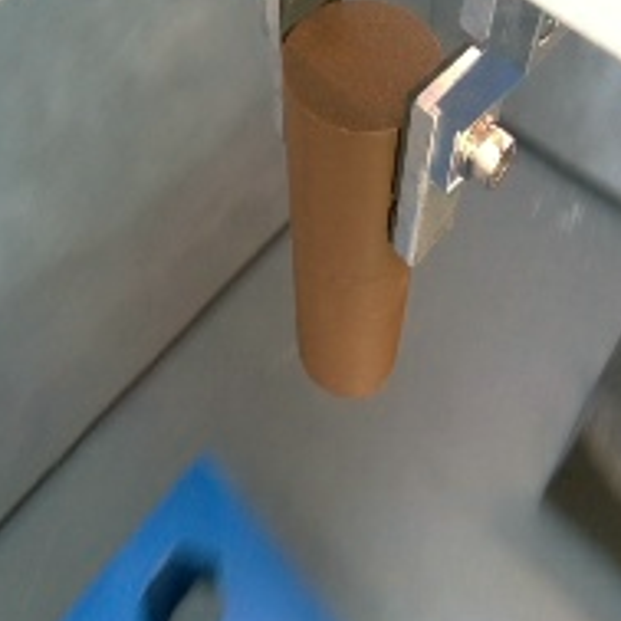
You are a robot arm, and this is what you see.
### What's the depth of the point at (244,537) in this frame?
28.3 centimeters from the camera.

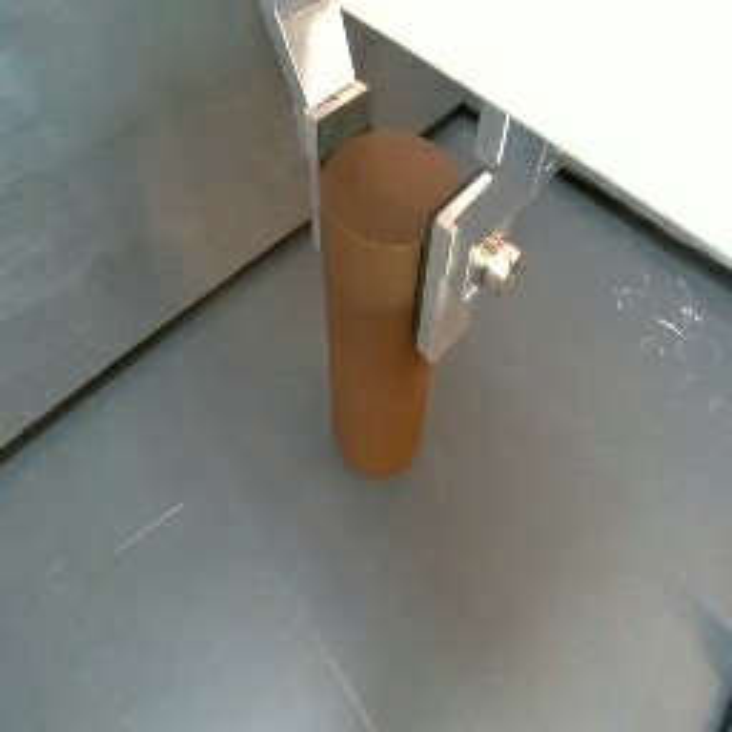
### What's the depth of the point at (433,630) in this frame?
16.6 centimeters from the camera.

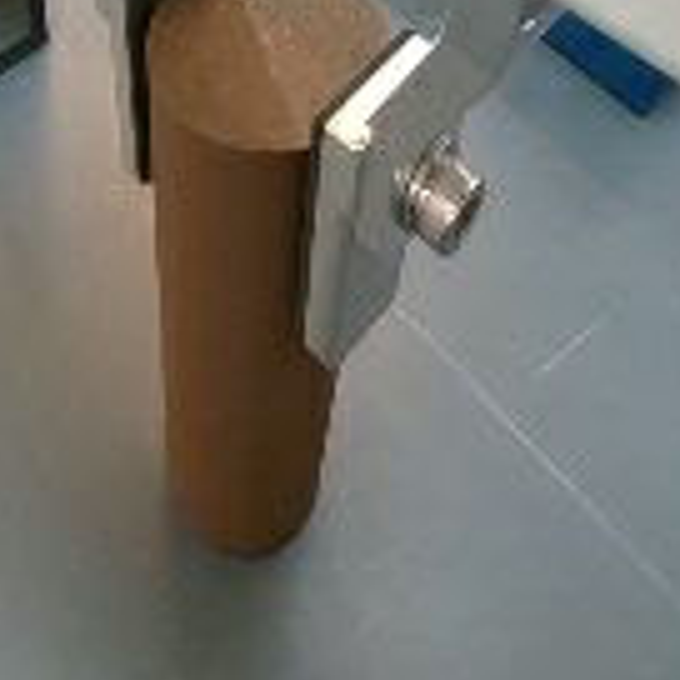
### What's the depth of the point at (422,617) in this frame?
19.7 centimeters from the camera.

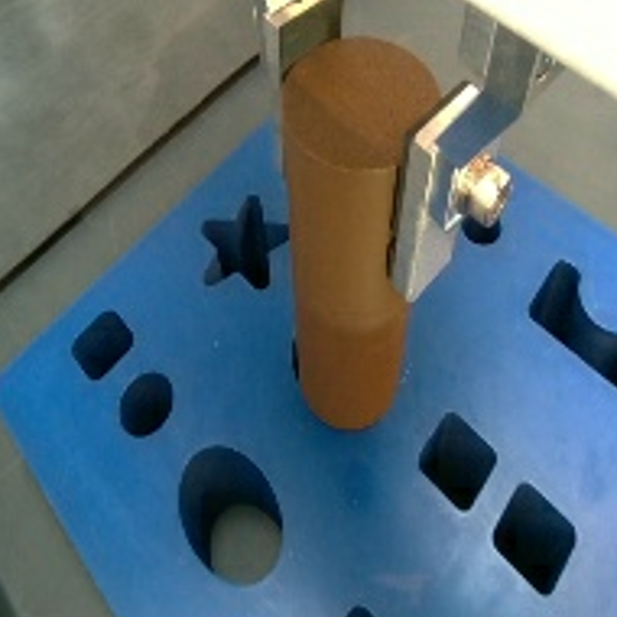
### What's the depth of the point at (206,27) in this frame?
36.4 centimeters from the camera.

